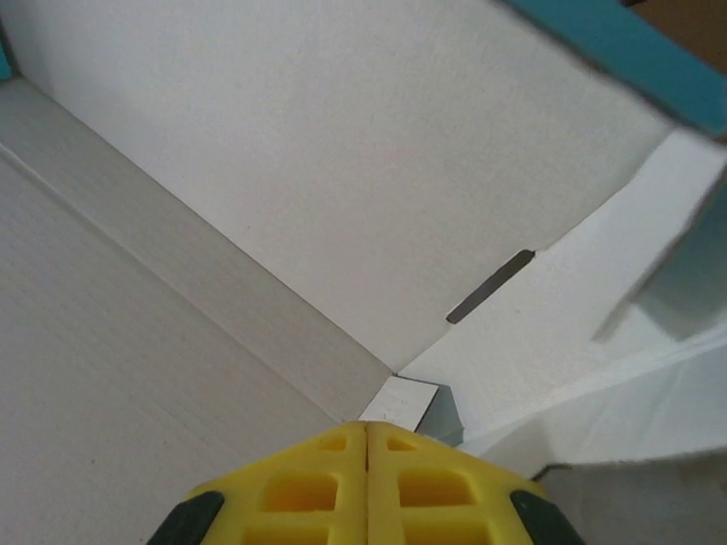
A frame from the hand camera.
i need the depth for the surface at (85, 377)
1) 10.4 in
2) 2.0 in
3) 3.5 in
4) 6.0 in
4
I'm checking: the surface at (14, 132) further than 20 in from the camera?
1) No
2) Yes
1
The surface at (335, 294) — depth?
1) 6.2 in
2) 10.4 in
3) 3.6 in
1
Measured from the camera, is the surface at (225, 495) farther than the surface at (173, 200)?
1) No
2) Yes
1
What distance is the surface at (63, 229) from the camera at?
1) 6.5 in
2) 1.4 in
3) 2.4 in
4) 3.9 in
1
